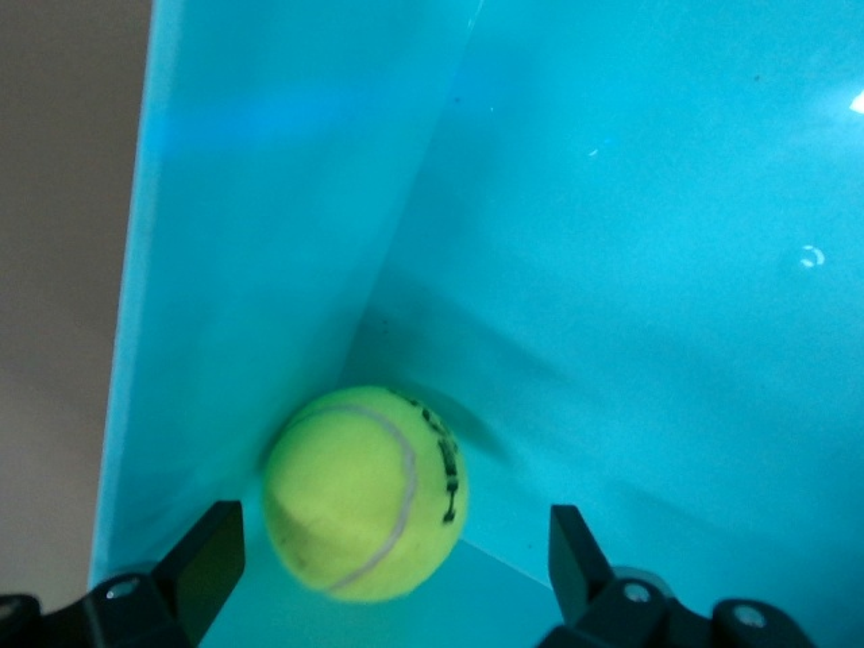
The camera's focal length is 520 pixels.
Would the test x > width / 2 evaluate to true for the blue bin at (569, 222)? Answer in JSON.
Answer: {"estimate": "yes"}
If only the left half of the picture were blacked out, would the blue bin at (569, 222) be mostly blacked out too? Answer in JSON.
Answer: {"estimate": "no"}
